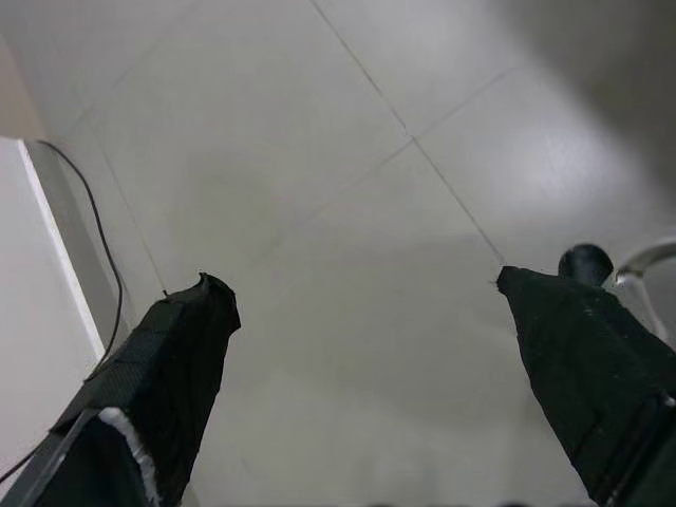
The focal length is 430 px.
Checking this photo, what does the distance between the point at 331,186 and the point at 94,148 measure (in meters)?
0.597

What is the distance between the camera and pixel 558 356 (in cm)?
8.0

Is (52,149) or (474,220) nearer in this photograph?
(474,220)

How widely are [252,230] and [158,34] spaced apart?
499 millimetres

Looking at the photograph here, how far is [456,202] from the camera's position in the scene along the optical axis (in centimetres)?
71.1

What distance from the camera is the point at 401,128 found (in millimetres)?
750

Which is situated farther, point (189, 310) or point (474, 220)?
point (474, 220)

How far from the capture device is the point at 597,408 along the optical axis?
7.0 centimetres

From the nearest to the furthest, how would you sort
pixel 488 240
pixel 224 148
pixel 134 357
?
pixel 134 357 < pixel 488 240 < pixel 224 148

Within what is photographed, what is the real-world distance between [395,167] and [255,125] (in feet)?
1.017

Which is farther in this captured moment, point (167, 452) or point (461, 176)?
point (461, 176)

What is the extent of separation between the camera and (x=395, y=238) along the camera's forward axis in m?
0.748

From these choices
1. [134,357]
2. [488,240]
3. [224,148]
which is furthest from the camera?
[224,148]

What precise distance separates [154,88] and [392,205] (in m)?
0.597

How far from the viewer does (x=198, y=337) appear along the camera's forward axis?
80 mm

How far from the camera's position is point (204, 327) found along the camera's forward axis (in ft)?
0.272

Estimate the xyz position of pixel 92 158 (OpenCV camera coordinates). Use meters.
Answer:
(-0.581, -0.222, 1.004)

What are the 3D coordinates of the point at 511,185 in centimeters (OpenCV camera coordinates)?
(26.0, -10.9, 68.2)

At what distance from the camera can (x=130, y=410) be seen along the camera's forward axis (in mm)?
60

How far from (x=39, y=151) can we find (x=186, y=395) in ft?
3.552

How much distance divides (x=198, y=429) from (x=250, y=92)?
88.7cm

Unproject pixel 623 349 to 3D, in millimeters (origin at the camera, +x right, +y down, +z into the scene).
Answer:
(42, 14, 66)

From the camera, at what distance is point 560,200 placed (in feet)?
2.154
